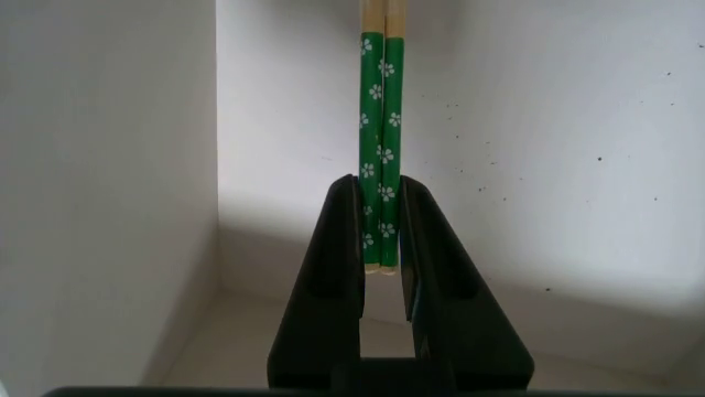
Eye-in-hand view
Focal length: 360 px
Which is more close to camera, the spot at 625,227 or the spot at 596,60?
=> spot at 596,60
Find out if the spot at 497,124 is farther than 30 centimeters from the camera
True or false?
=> False
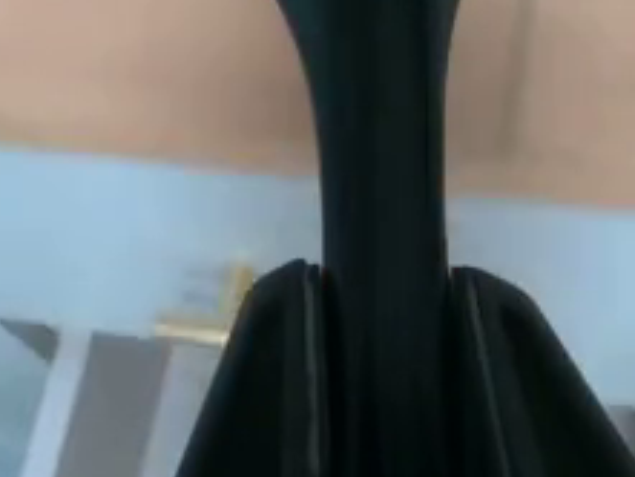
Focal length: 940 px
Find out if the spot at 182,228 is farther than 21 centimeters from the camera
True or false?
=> True
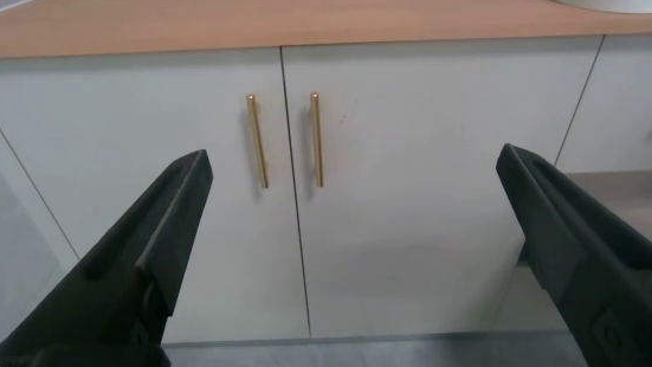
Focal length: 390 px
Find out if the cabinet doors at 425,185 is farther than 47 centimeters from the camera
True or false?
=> True
